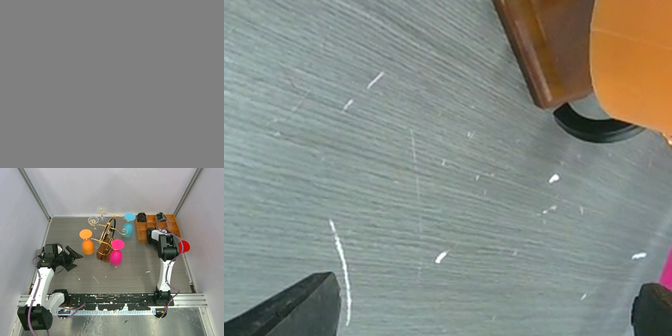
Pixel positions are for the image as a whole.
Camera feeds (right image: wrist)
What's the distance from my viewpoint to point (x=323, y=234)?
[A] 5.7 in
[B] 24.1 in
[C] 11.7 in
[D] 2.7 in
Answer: C
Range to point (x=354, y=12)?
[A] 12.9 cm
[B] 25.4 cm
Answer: B
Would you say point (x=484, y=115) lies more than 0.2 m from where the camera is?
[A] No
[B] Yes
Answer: B
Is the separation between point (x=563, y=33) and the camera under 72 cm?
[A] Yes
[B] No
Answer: A
